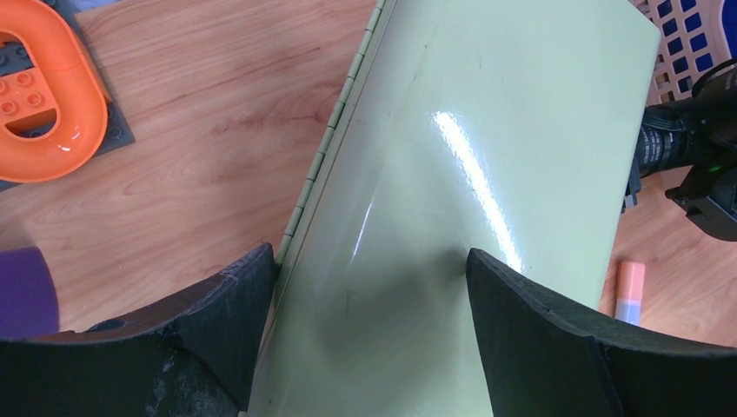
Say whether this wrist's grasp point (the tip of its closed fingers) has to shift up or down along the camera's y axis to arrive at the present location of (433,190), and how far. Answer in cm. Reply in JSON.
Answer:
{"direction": "up", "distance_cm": 2.6}

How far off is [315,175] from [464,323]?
0.08 metres

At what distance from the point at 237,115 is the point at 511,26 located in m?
0.24

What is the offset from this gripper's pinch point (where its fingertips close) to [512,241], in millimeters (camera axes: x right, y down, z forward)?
(60, -5, 10)

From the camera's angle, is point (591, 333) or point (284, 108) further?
point (284, 108)

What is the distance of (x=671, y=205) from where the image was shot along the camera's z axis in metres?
0.42

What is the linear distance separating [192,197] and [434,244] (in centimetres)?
23.9

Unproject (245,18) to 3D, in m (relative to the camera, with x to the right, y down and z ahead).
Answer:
(-0.115, -0.172, 0.331)

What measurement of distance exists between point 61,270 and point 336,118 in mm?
273

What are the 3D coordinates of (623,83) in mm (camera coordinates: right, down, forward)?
(127, -65, 190)

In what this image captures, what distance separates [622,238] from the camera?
1.327ft

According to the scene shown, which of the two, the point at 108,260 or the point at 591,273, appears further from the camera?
the point at 108,260

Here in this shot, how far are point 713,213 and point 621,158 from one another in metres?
0.19

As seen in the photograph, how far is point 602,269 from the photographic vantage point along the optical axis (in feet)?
0.59

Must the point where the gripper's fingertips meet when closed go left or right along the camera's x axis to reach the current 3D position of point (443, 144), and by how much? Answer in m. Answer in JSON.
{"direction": "right", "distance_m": 0.028}

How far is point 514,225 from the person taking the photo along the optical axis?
160 mm

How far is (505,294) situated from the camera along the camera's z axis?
106 millimetres

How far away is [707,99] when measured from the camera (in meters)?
0.27

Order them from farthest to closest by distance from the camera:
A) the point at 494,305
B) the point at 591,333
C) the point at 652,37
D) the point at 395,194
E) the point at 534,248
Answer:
1. the point at 652,37
2. the point at 534,248
3. the point at 395,194
4. the point at 494,305
5. the point at 591,333

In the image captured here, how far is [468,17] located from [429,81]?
33 millimetres

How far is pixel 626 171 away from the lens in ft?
0.62

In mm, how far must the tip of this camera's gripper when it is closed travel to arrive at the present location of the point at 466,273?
38

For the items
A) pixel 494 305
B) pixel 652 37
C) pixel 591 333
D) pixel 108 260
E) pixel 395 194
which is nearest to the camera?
pixel 591 333

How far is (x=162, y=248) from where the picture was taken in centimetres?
30.0

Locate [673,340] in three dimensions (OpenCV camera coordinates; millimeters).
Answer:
(54, 23, 67)

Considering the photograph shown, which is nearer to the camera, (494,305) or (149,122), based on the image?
(494,305)

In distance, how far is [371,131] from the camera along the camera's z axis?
0.453 feet
